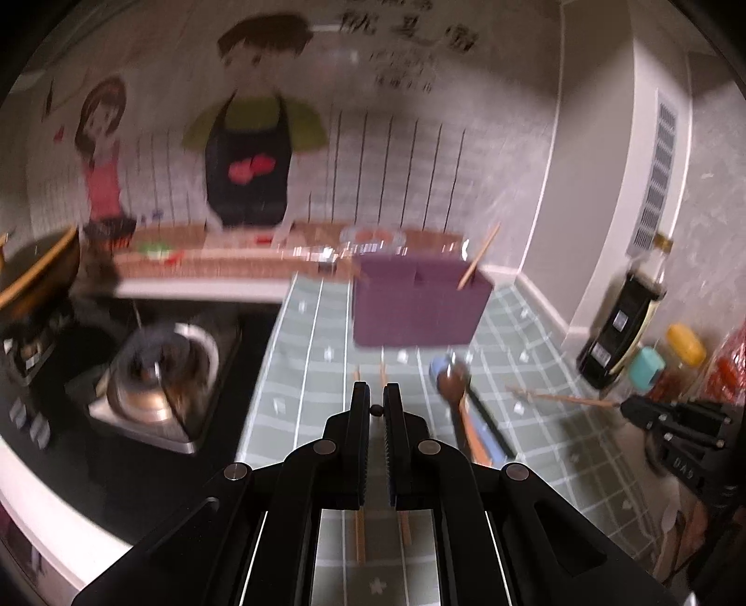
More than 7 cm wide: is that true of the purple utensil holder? yes
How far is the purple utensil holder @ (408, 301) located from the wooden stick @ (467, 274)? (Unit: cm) 12.3
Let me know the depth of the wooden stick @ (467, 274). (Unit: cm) 41.5
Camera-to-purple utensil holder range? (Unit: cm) 35.7
